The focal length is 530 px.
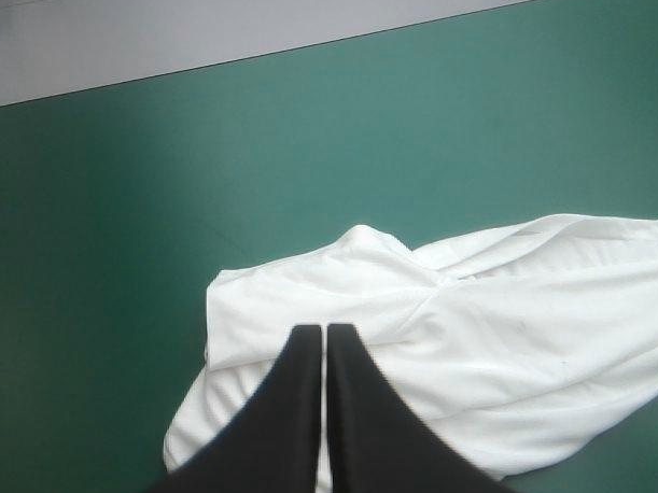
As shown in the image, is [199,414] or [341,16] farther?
[341,16]

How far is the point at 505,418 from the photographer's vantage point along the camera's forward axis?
1.374 ft

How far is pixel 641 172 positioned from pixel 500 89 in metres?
0.180

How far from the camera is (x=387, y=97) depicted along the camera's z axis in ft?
2.056

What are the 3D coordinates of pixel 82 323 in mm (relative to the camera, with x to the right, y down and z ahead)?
(-212, 66, 462)

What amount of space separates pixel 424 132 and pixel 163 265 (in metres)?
0.316

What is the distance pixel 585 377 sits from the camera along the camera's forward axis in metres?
0.440

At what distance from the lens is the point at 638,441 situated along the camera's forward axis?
417 millimetres

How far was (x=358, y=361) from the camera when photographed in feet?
0.323

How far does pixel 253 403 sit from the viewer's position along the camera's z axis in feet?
0.279

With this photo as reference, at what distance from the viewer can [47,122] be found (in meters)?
0.596

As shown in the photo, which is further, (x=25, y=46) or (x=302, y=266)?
(x=25, y=46)

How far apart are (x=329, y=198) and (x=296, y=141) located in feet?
0.288

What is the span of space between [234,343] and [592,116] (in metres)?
0.478

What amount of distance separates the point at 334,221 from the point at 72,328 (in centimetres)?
25.2

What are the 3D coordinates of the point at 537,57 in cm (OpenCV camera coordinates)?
(26.5, -24.0, 67.3)

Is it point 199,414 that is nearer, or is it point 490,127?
point 199,414

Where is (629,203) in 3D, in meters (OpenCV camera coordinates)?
(0.302, -0.043, 0.543)

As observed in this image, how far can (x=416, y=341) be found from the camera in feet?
1.478

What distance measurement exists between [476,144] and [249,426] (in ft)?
1.823

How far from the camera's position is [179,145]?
57.9 centimetres
